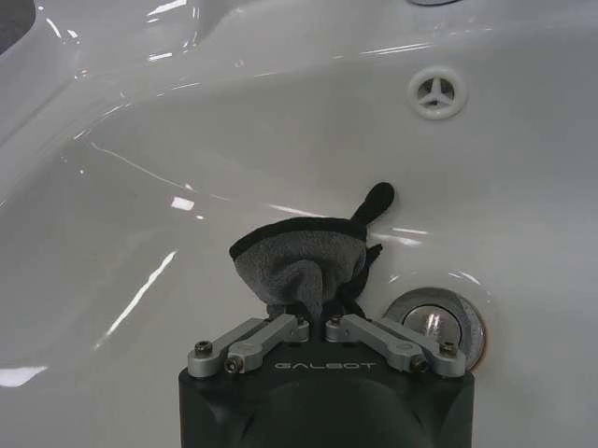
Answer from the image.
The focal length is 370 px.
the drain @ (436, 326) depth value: 8.7in
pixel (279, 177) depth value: 10.6in
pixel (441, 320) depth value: 8.8in
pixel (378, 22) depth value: 8.3in
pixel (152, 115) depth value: 10.7in
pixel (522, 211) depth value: 8.1in
